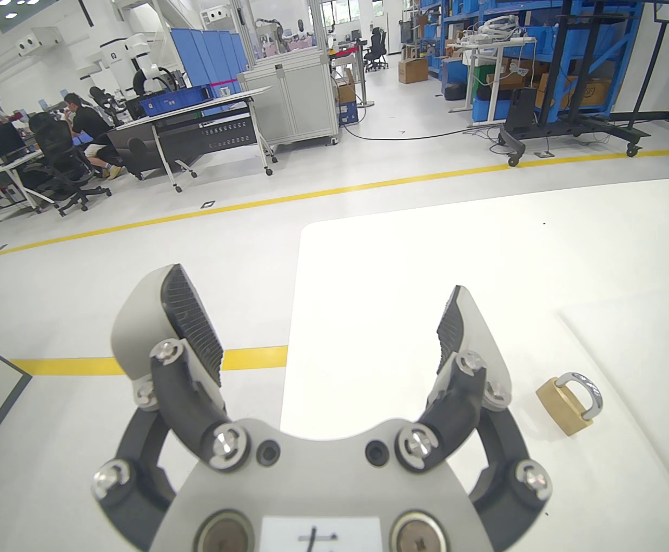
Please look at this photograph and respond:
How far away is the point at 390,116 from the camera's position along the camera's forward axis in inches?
132.28

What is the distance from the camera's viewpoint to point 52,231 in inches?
100.57

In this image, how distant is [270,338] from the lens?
1182 millimetres

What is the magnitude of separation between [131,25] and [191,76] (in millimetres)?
1961

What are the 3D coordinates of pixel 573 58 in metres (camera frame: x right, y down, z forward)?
(2.023, -1.843, 1.968)

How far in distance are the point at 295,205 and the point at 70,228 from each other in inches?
99.27

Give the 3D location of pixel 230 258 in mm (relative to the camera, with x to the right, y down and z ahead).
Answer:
(-684, -114, 1673)

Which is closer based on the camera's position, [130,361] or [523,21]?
[130,361]

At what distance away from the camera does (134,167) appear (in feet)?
10.02

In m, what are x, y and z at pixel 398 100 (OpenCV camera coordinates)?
(0.982, -2.678, 3.868)

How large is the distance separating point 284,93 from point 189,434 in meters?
3.47

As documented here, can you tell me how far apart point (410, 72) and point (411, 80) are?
141mm

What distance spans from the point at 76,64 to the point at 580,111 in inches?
247.18

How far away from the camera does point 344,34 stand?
16.833 ft

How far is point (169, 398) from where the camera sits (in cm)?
6.8

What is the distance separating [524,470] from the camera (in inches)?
2.50

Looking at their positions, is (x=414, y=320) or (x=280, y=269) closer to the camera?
(x=414, y=320)

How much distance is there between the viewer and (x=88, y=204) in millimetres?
2957

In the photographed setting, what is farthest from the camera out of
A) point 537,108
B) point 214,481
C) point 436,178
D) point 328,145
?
point 328,145

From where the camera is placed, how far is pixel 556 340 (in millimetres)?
283

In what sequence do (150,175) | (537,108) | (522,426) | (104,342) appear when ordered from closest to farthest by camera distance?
(522,426) → (104,342) → (537,108) → (150,175)

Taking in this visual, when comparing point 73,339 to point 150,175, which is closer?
point 73,339

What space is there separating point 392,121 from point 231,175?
80.87 inches
